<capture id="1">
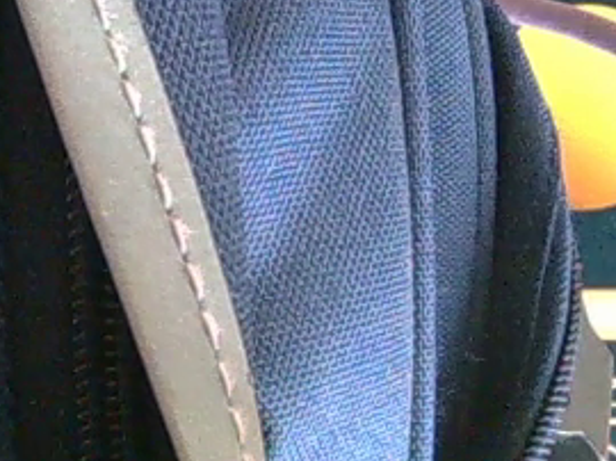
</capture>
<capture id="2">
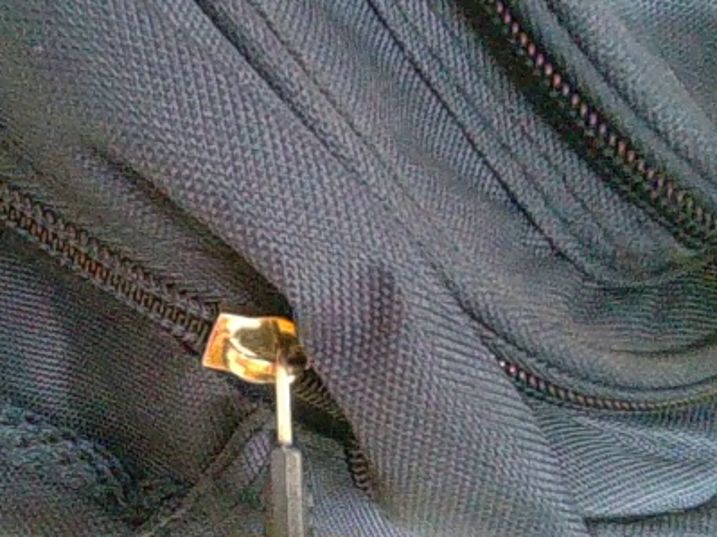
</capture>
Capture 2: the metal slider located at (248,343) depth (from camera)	7.9cm
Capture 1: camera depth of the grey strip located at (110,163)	7.2cm
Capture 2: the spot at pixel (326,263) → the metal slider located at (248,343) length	1.3cm
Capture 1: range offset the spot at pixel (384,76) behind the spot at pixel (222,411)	4.7cm
